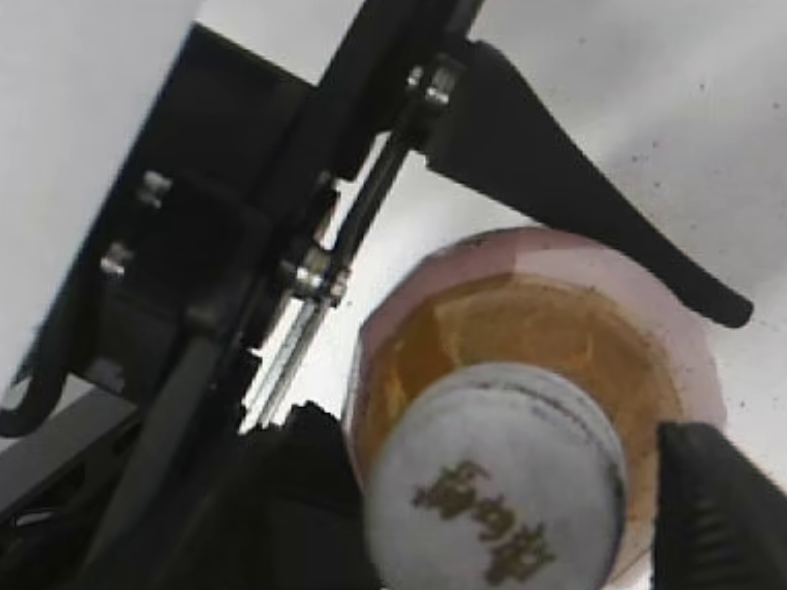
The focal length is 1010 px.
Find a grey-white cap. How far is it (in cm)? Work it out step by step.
Pixel: (496, 496)
Opposite edges: (366, 503), (624, 503)
Size in pixels = 624 − 366 = 258 px
True size ≈ 2.9 cm
Depth = focal length × true size ÷ size in pixels = 1010 × 2.9 ÷ 258 = 11.4 cm
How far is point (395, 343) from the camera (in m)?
0.151
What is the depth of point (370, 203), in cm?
19.1
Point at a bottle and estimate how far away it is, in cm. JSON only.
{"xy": [519, 374], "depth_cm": 12.1}
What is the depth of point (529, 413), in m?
0.113
